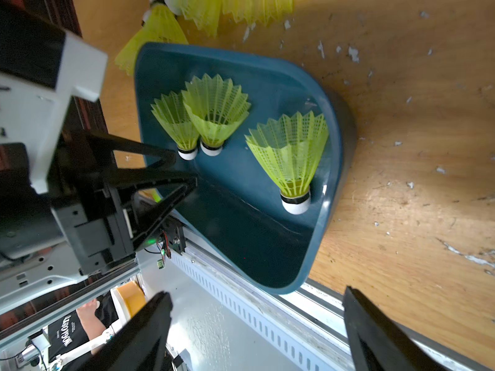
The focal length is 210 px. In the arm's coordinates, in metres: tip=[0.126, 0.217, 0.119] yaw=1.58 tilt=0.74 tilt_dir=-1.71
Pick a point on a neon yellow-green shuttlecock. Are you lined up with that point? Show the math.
Neon yellow-green shuttlecock: pixel (160, 30)
Where the gripper would land, going straight down: (305, 248)
Gap right in the image ≈ -0.222 m
Gap up in the image ≈ 0.151 m
Image right, in the arm's axes = (cos(yaw), sin(yaw)) = (cos(1.58), sin(1.58)) = (-0.009, 1.000)
Image up, in the arm's axes = (-sin(yaw), cos(yaw)) = (-1.000, -0.009)
Move = gap right × image right + gap up × image up = -0.222 × (-0.009, 1.000) + 0.151 × (-1.000, -0.009) = (-0.149, -0.223) m
New position = tip + move = (0.126, 0.217) + (-0.149, -0.223) = (-0.023, -0.006) m
Length of the move = √((-0.149)² + (-0.223)²) = 0.268 m
Lined up (within 0.02 m)? 0.268 ≥ 0.02, so no
